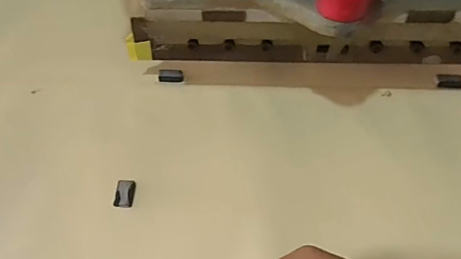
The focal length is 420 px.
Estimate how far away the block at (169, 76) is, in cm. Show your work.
Opposite edges: (158, 75), (184, 76)
Physical span ~ 2.5 cm
Apparent span = sqrt((184 - 158)**2 + (76 - 75)**2) = 26 px
Distance from the camera = focal length * physical span / apparent span = 420 * 2.5 / 26 = 40.4 cm
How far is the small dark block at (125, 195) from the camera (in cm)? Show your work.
Opposite edges: (127, 180), (122, 208)
Physical span ~ 2.3 cm
Apparent span = sqrt((127 - 122)**2 + (208 - 180)**2) = 28 px
Distance from the camera = focal length * physical span / apparent span = 420 * 2.3 / 28 = 34.5 cm
